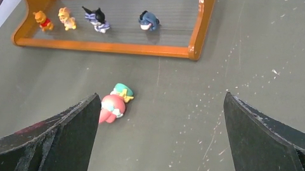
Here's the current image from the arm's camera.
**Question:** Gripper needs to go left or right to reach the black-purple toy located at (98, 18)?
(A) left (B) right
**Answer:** A

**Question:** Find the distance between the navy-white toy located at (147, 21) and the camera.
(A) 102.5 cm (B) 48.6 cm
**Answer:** B

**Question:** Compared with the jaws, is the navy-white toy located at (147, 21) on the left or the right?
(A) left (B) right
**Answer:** A

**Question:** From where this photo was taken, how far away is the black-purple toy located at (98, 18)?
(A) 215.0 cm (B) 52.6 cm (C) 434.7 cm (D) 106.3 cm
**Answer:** B

